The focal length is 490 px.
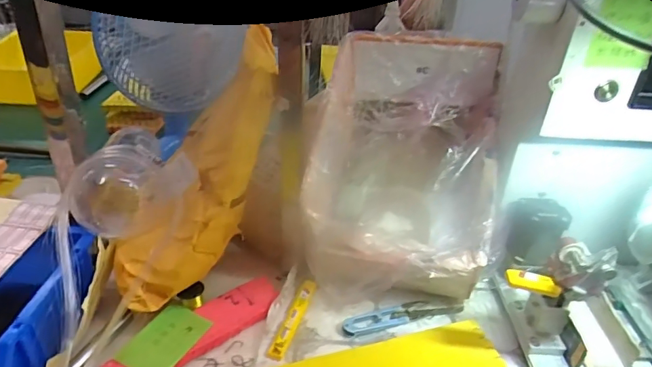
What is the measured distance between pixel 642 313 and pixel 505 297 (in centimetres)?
11.8

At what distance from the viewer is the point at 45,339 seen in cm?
38.6

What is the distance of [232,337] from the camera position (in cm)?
45.8

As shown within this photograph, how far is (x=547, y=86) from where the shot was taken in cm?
42.4

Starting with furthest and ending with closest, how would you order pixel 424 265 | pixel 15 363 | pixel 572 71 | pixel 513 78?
1. pixel 513 78
2. pixel 424 265
3. pixel 572 71
4. pixel 15 363

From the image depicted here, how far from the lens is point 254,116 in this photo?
16.47 inches

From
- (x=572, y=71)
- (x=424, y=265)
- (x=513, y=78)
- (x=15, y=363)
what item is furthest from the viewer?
(x=513, y=78)

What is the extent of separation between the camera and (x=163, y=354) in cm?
42.5

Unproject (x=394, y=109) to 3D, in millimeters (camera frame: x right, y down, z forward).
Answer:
(78, -85, 553)

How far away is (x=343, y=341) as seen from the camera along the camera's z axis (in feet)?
1.509

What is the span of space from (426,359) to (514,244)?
14.9 centimetres

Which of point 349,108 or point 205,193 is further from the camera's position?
point 349,108

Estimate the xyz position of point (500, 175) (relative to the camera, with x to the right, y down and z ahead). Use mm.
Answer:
(180, -8, 500)

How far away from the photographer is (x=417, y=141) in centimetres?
54.7

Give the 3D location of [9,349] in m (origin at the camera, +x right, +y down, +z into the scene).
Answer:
(-0.232, 0.122, 0.356)

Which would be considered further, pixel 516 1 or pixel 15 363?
pixel 516 1

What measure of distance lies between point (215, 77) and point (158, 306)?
25.7 cm

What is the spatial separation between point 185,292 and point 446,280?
0.254 meters

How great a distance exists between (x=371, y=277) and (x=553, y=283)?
0.164 m

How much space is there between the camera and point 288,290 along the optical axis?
49.0cm

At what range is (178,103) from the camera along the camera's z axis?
0.559 meters

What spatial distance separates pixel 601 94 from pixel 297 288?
0.335 metres

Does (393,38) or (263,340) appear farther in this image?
(393,38)
